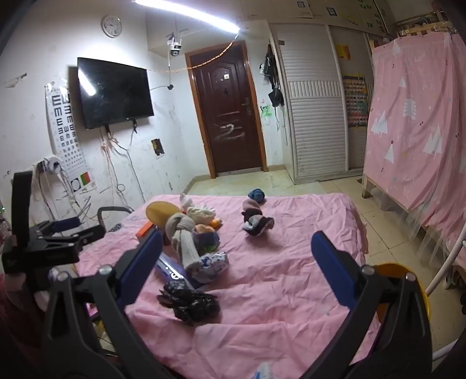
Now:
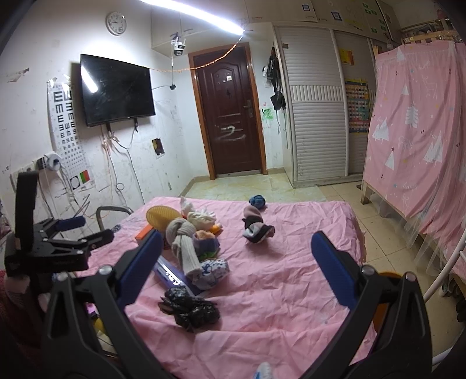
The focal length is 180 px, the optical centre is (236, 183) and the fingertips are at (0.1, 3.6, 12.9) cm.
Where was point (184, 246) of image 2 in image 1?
[183, 240]
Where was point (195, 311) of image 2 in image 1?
[195, 303]
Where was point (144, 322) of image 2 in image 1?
[144, 316]
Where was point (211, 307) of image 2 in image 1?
[210, 300]
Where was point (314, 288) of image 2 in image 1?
[315, 279]
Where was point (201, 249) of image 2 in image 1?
[200, 243]
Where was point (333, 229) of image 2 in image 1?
[333, 220]
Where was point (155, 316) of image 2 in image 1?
[155, 310]
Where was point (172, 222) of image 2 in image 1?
[171, 217]
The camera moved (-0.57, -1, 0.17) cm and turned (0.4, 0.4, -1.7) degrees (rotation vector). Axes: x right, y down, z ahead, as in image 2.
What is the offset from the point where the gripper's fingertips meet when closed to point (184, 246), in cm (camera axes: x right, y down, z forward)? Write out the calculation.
Same point in image 1: (183, 240)
Lens distortion: small
Corrected for the turn = (183, 240) rotated by (-0.4, -0.4, 1.7) degrees = (180, 240)
Disparity in y = 240 - 246 = -6 px, too small to triangulate
Depth by eye ~ 27.0 cm
Right of the camera ~ -8.5 cm
Down from the camera ~ 10.2 cm
From the fingertips = (right, down, depth) - fingertips = (-8.5, 10.2, 27.0) - (0.1, 3.6, 12.9) = (-8.6, 6.6, 14.1) cm
Between the fingers? no
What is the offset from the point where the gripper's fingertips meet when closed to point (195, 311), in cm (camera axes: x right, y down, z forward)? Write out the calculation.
Same point in image 1: (195, 303)
Lens distortion: too large to triangulate
Depth by eye ~ 16.3 cm
Right of the camera ~ -4.6 cm
Down from the camera ~ 14.5 cm
From the fingertips = (right, down, depth) - fingertips = (-4.6, 14.5, 16.3) - (0.1, 3.6, 12.9) = (-4.7, 10.9, 3.4) cm
Between the fingers? no
